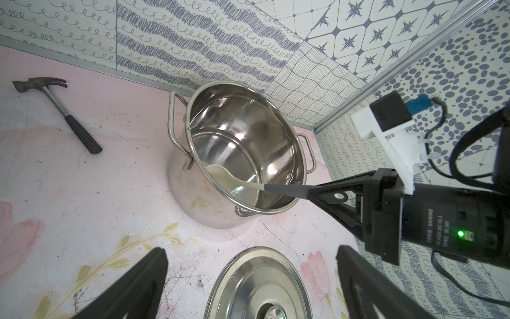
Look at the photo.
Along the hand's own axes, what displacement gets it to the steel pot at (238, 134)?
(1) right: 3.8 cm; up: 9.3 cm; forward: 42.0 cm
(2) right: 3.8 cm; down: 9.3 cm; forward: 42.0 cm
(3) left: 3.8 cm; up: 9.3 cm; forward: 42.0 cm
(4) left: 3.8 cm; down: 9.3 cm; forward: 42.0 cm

4

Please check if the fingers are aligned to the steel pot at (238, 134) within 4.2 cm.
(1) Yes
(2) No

2

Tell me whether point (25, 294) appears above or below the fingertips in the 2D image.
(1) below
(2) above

1

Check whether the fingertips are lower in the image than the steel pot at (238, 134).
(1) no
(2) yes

2

